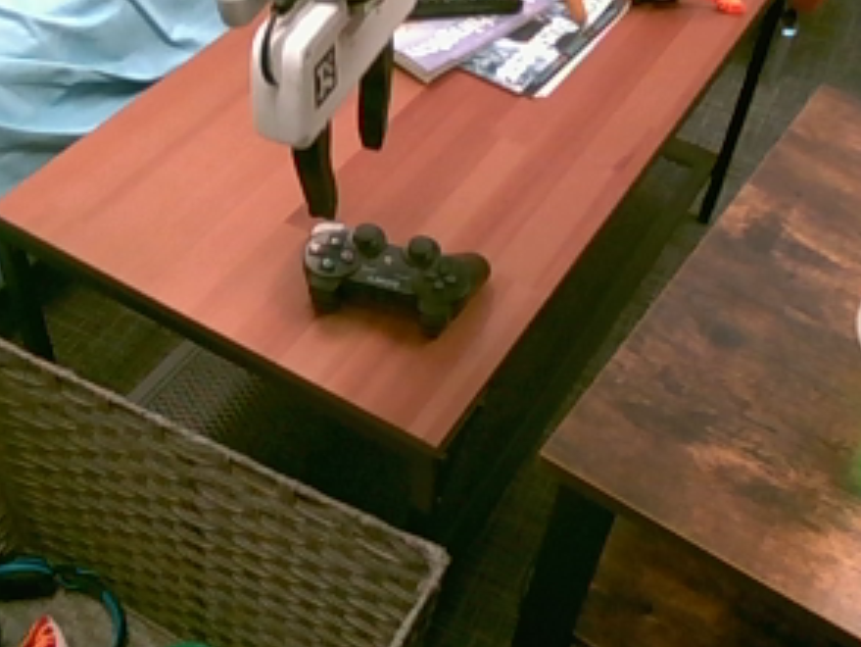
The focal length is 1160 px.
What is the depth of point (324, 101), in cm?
73.1
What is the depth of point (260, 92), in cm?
70.5
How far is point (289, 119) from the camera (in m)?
0.71
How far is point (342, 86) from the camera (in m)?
0.75
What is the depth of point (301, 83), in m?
0.69
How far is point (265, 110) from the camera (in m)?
0.71
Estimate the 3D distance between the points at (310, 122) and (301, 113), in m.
0.01
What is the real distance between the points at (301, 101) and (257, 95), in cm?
2.9
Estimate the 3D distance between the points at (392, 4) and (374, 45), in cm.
3.5
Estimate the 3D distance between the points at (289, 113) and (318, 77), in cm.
3.0
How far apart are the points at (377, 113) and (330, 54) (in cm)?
13.9
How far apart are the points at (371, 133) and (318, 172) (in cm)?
10.1
